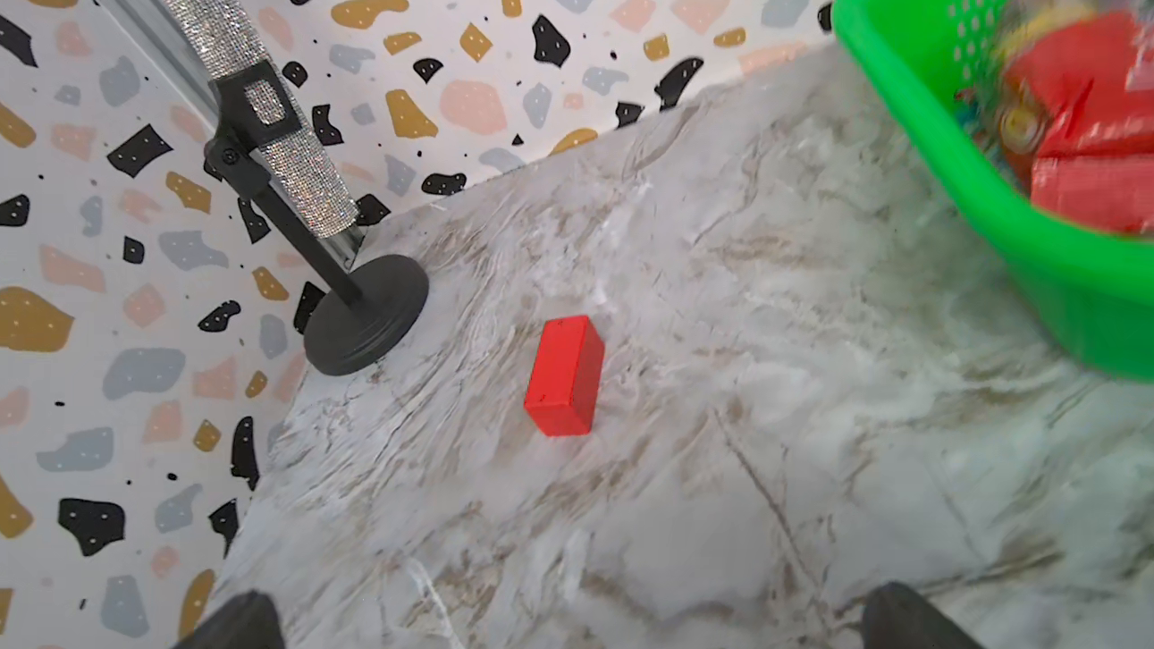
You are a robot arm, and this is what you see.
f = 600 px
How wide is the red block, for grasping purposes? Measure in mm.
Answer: Approximately 36 millimetres.
